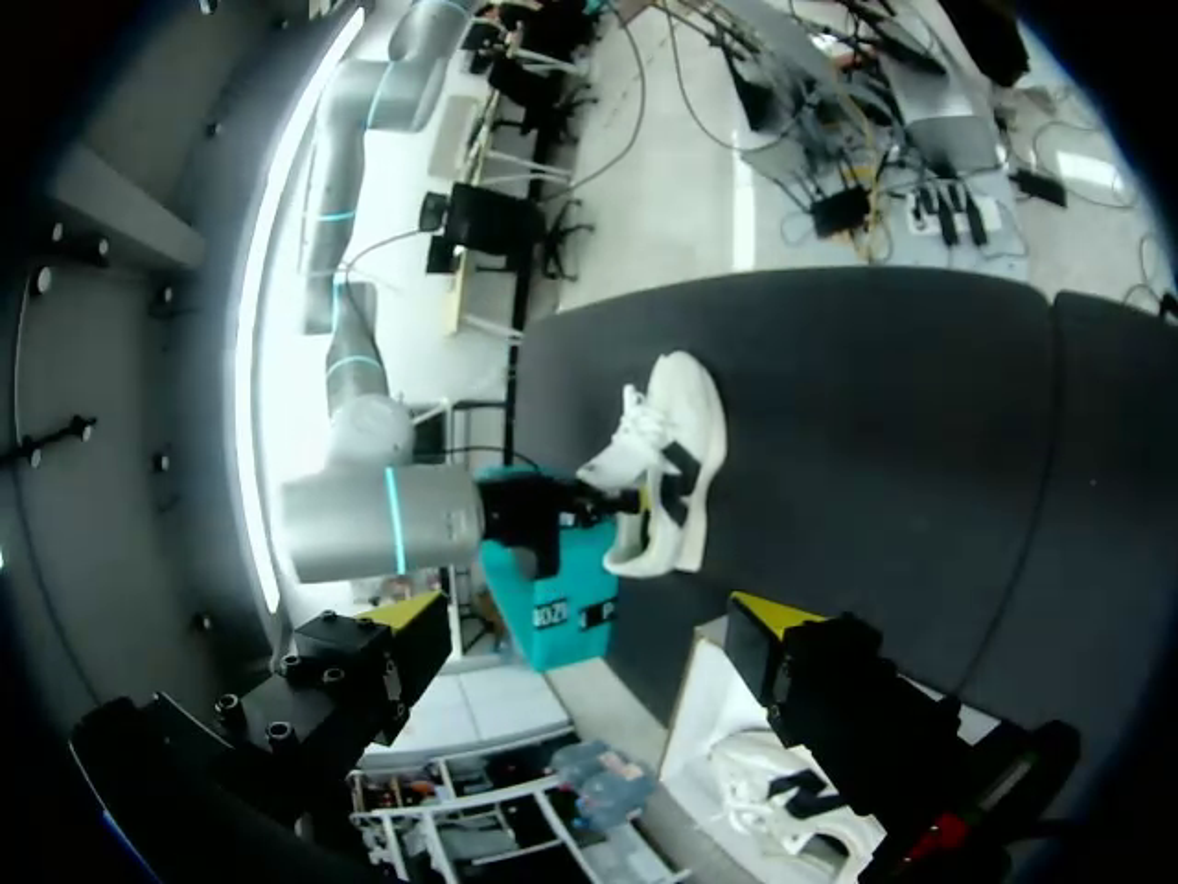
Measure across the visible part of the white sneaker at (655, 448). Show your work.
True size: about 28.0 cm
Edges: (627, 575), (677, 352)
Size in pixels = sqrt((677 - 627)^2 + (575 - 352)^2) = 229 px
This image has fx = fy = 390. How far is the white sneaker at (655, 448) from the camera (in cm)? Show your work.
Depth = focal length * true size / size in pixels = 390 * 28.0 / 229 = 47.7 cm
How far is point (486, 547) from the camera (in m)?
0.97
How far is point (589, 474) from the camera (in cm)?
44.1
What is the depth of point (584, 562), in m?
0.62
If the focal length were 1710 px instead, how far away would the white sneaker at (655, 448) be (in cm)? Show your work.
Depth = focal length * true size / size in pixels = 1710 * 28.0 / 229 = 209.1 cm
